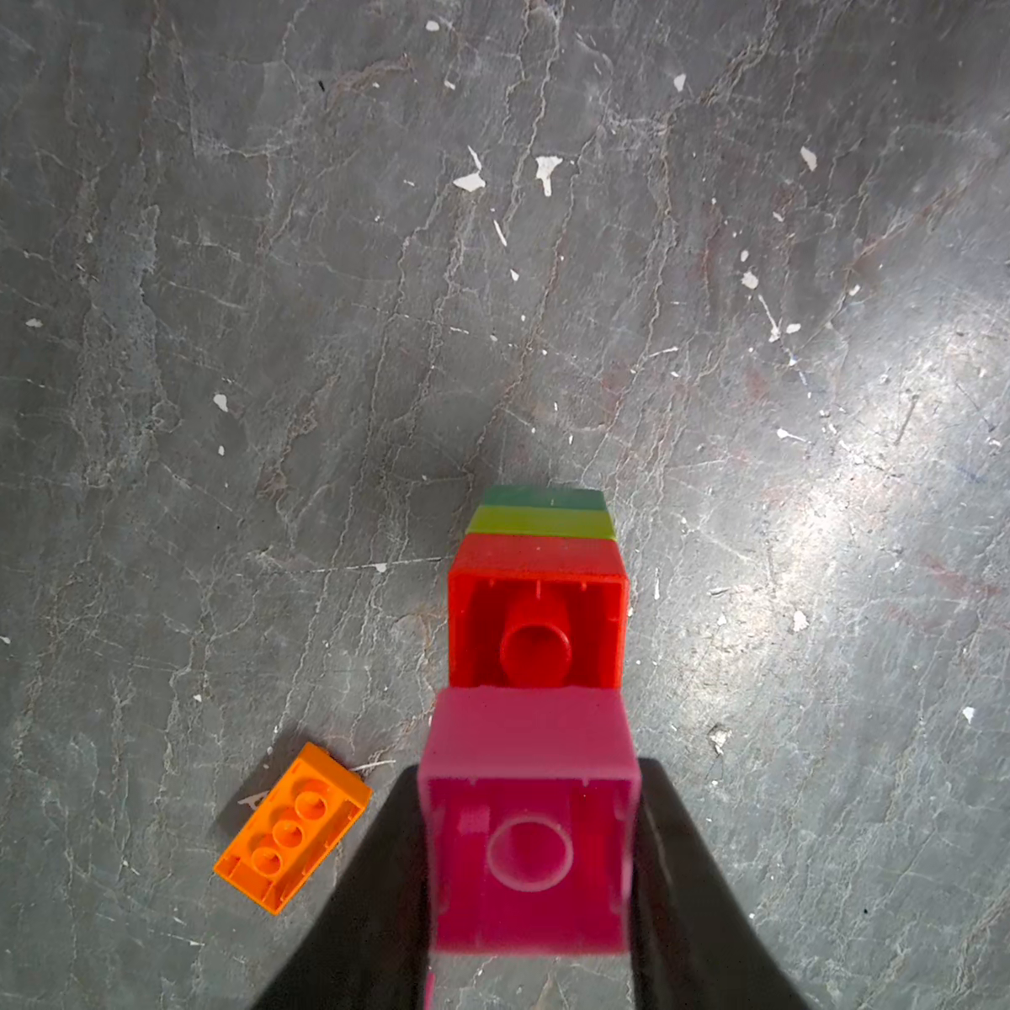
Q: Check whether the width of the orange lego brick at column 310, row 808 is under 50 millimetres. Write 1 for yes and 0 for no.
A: 1
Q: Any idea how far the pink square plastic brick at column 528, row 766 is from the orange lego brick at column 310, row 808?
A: 188 millimetres
